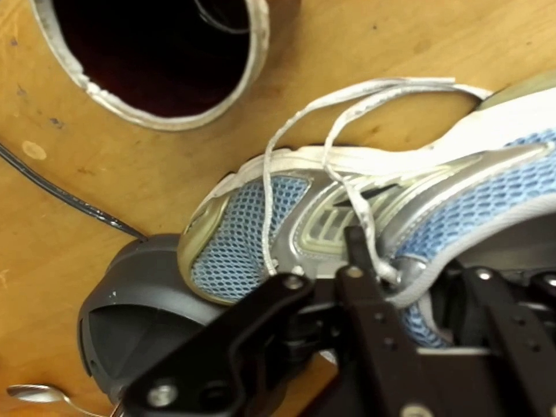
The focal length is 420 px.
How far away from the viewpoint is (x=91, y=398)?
1.724 ft

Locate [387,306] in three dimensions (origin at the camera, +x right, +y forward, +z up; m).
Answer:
(0.027, 0.102, -0.024)

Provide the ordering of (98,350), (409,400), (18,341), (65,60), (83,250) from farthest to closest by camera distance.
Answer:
(18,341), (83,250), (98,350), (65,60), (409,400)

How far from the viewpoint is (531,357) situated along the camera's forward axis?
8.1 centimetres

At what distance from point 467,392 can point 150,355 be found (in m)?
0.254

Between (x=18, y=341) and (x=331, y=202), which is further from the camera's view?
(x=18, y=341)

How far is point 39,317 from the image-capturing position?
0.443m

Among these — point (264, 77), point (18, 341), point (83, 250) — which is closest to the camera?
point (264, 77)

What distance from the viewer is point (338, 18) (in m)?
0.197

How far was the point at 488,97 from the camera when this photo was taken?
18.2 cm

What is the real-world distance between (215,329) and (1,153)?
10.69 inches

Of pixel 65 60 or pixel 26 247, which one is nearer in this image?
pixel 65 60

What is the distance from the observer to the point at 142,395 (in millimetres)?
82

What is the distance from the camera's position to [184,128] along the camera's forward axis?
15.2 centimetres

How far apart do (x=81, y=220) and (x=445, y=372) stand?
0.309 metres

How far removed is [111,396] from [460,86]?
293mm

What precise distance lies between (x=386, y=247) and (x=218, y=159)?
14.5 centimetres

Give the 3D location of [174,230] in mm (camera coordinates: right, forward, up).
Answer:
(-74, 313, -16)

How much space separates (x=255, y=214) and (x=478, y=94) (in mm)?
119

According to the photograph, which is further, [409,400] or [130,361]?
[130,361]

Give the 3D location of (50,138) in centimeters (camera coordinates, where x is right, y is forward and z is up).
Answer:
(-14.9, 29.3, 4.6)

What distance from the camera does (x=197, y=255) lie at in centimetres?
22.7

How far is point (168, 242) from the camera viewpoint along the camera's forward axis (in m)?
0.309
